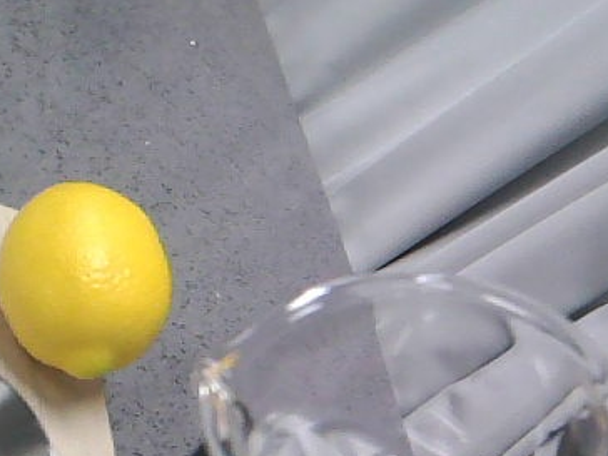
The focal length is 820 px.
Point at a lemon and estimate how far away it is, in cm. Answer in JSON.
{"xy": [84, 269], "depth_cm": 31.5}
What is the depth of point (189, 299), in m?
0.489
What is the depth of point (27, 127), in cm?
44.0
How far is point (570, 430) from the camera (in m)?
0.103
